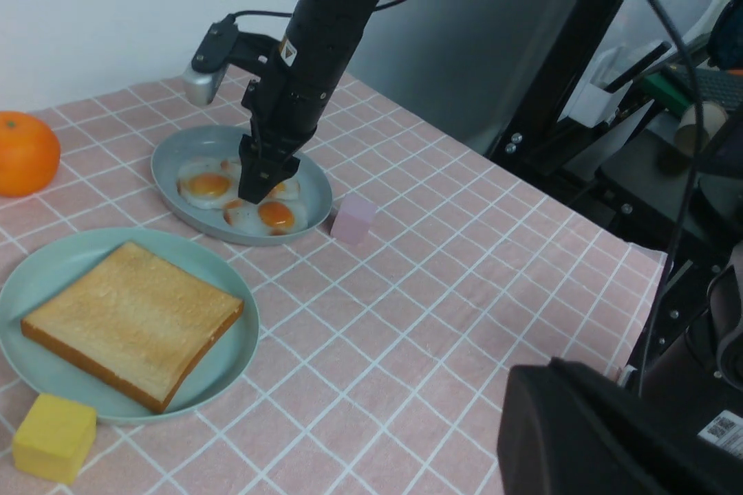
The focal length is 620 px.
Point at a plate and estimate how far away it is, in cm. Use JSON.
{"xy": [62, 260], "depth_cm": 52.5}
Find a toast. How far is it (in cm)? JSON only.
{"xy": [133, 324], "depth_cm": 46.8}
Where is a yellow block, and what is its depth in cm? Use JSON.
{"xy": [53, 438], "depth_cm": 37.5}
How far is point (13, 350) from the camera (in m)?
0.445
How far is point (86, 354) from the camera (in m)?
0.435
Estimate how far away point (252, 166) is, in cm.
57.9
